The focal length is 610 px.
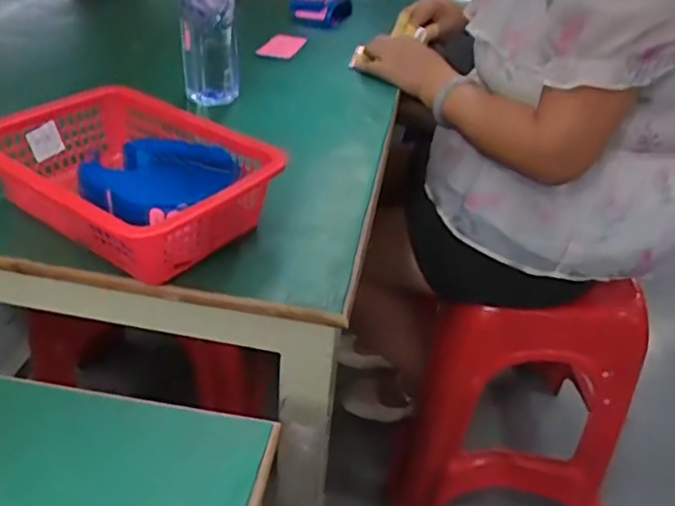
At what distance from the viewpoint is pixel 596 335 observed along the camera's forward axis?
0.860 m

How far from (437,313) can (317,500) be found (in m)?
0.402

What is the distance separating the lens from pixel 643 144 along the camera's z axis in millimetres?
683

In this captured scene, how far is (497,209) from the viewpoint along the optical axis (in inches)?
29.60

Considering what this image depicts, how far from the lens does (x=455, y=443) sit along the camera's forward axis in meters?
0.988

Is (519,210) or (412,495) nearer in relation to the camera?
(519,210)

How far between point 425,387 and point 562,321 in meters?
0.234

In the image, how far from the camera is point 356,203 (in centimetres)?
53.3

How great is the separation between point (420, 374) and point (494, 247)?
0.980ft

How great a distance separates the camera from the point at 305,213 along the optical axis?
1.730 feet

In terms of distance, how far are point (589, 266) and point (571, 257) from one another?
31 millimetres

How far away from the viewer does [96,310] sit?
1.497ft

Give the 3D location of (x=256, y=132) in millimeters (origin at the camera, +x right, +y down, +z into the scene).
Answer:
(-93, -139, 695)

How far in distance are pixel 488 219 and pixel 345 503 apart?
1.890ft

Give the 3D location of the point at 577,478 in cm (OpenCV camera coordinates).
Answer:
(39.0, 36.8, 100.0)

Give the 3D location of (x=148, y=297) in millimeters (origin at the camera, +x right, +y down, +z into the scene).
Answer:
(-137, 33, 438)

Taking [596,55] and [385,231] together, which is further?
[385,231]

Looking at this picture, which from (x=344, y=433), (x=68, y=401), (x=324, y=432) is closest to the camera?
(x=68, y=401)

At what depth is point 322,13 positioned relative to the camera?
914 millimetres

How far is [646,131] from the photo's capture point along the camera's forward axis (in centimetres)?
66.6

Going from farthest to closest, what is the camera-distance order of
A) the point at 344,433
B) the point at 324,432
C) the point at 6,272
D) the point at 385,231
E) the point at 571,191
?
the point at 344,433, the point at 385,231, the point at 571,191, the point at 324,432, the point at 6,272

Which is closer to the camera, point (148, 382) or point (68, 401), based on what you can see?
point (68, 401)

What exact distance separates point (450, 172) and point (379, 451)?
1.686 ft
